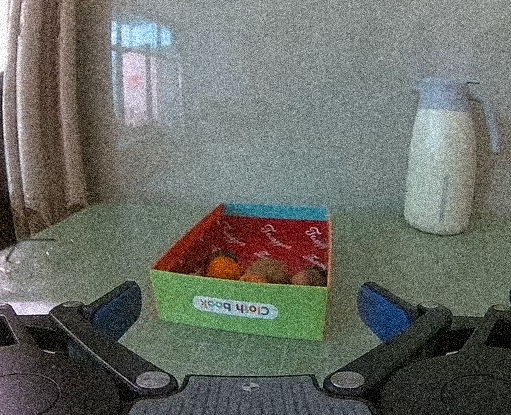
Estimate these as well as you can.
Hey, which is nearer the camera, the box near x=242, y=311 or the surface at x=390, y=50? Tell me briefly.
The box near x=242, y=311.
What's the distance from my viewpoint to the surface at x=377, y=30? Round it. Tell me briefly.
The depth is 55 cm.
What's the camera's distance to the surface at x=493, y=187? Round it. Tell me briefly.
Roughly 56 cm.
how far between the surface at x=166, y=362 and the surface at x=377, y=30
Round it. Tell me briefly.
That's roughly 64 cm.
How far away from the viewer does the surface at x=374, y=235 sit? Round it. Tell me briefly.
About 52 cm from the camera.
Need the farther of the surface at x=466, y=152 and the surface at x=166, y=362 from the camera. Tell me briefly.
The surface at x=466, y=152 is the more distant one.
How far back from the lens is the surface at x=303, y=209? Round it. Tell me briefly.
It's roughly 49 cm from the lens.
